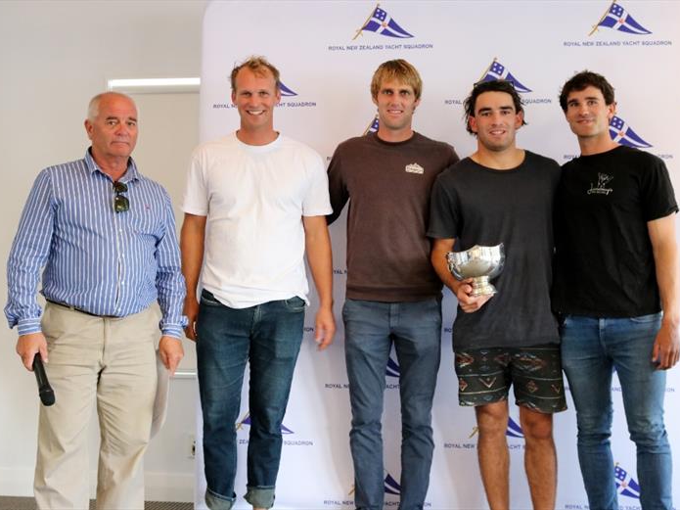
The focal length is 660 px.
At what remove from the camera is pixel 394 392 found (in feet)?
9.73

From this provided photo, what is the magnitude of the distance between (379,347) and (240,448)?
0.91 meters

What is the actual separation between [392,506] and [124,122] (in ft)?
6.45

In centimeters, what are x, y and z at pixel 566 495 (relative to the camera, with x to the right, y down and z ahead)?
(100, 106, 290)

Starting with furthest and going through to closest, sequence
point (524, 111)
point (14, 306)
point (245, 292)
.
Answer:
point (524, 111) → point (245, 292) → point (14, 306)

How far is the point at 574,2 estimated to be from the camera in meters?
2.93

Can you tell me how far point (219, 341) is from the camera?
8.25 ft

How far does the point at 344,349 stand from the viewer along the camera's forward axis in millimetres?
2836

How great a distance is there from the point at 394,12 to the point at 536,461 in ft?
6.61

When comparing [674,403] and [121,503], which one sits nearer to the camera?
[121,503]

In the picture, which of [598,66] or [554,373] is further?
[598,66]

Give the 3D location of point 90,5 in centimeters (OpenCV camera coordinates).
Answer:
(-128, -128, 336)

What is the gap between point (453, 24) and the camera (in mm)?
2966

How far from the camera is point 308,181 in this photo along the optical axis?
2612 millimetres

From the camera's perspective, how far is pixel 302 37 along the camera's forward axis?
301 cm

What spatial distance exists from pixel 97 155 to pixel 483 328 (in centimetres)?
150

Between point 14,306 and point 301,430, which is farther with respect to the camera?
point 301,430

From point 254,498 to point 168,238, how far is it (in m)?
1.09

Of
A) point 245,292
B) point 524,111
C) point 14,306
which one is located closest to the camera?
point 14,306

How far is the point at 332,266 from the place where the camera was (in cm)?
274

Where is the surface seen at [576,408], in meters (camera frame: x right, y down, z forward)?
(0.88, 0.57, 2.45)

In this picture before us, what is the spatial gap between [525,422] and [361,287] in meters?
0.81

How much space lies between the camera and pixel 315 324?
2759mm
